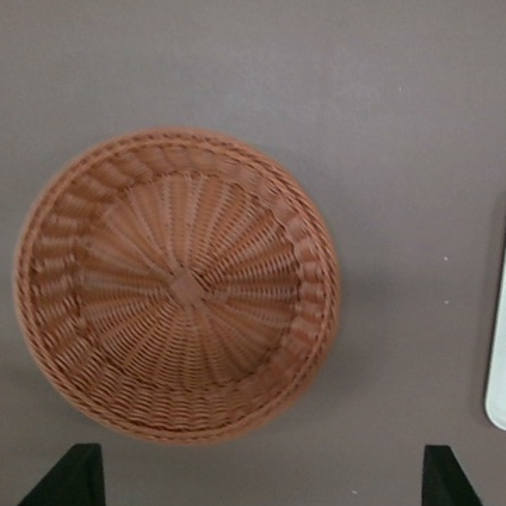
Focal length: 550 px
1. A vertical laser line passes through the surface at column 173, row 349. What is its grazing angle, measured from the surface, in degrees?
85
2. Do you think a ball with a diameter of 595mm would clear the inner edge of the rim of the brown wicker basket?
no
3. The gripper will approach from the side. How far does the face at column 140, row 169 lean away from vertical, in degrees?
38
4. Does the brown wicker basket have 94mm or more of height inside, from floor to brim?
no
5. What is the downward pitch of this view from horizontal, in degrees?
81
